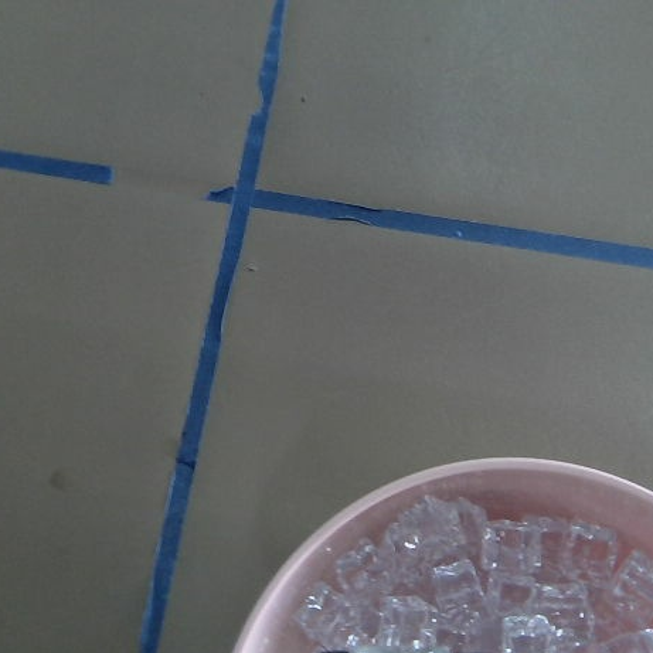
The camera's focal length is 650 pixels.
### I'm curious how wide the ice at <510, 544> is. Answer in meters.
0.023

